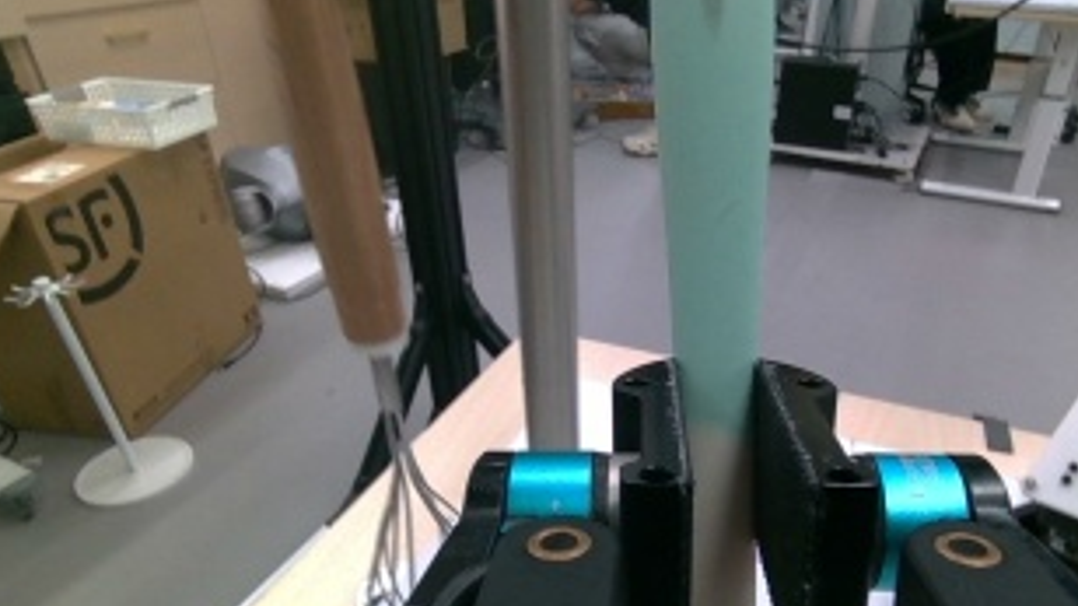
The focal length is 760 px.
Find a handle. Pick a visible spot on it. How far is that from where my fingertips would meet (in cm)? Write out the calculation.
Where the fingertips would meet: at (709, 442), depth ≈ 11.4 cm
Handle: at (341, 204), depth ≈ 18.4 cm
Ahead = object depth − fingertip depth = 18.4 − 11.4 = 7.0 cm
Right of the fingertips ≈ -8.3 cm
Down from the fingertips ≈ -5.3 cm
Total distance = √(ahead² + right² + down²) = √(7.0² + (-8.3)² + (-5.3)²) = 12.1 cm
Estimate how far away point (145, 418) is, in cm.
162.8
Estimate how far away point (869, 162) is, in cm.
305.2
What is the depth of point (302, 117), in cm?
17.3
